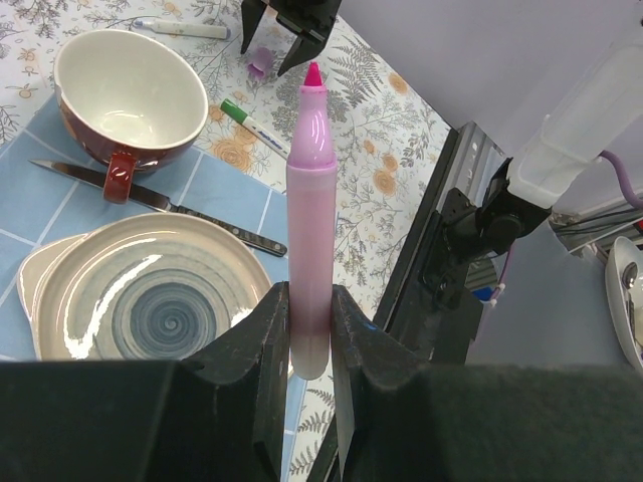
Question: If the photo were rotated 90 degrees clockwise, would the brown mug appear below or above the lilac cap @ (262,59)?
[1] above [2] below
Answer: 1

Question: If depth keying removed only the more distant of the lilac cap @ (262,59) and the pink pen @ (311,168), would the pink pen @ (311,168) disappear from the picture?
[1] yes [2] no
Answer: 2

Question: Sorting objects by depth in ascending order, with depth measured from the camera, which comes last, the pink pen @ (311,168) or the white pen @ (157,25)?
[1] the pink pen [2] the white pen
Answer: 2

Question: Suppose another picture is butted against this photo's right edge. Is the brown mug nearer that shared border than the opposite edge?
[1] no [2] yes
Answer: 1

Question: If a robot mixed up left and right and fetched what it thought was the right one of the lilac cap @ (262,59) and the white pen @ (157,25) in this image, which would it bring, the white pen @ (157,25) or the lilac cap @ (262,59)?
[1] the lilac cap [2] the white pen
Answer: 2

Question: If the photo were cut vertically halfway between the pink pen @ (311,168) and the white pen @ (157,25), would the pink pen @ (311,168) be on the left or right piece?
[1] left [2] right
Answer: 2

